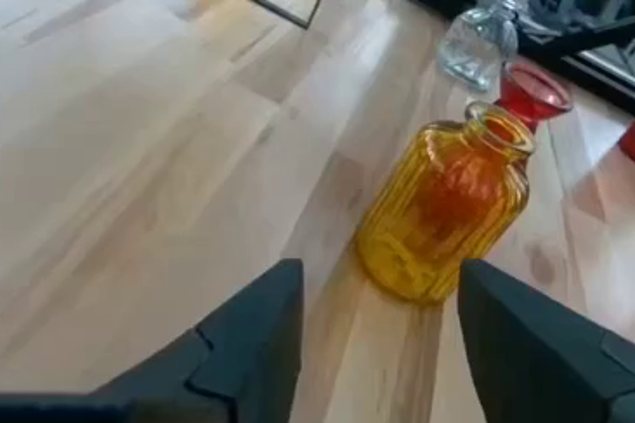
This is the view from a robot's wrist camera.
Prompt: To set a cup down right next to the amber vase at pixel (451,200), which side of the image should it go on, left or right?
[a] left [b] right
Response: b

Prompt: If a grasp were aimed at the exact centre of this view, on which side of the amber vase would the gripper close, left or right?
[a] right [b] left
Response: b

